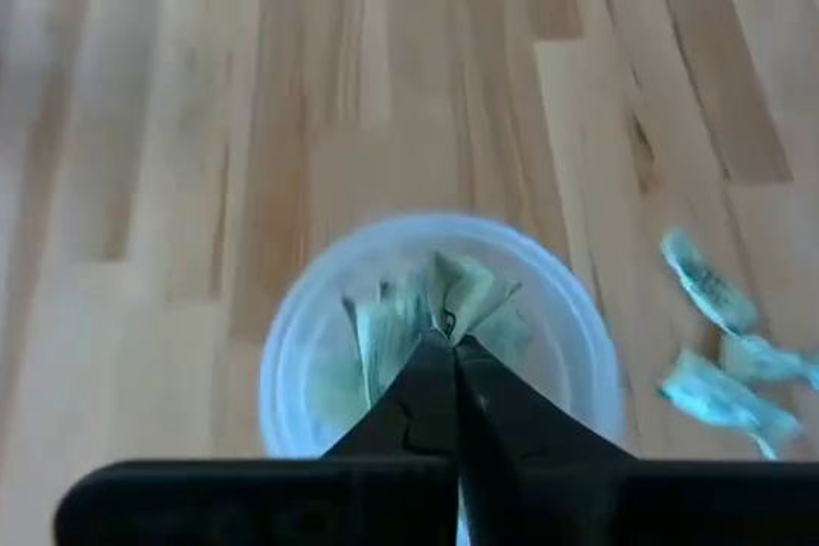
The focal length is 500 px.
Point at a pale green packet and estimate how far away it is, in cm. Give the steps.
Location: (699, 388)
Edge pixels: (673, 371), (784, 443)
Apparent size = sqrt((784 - 673)**2 + (443 - 371)**2) = 132 px
Actual size ~ 5.9 cm
Distance from the camera = focal length * actual size / apparent size = 500 * 5.9 / 132 = 22.3 cm
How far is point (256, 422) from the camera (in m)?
0.222
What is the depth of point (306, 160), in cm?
26.6
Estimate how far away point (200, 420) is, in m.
0.222
